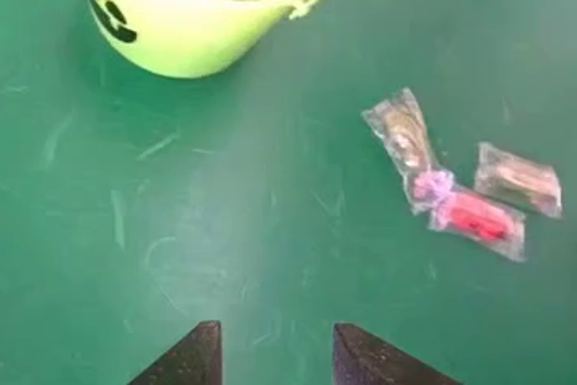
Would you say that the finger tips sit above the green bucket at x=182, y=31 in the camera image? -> No.
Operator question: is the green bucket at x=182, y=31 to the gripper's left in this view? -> Yes.
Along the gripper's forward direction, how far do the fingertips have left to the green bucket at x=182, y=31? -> Looks like 0.171m.
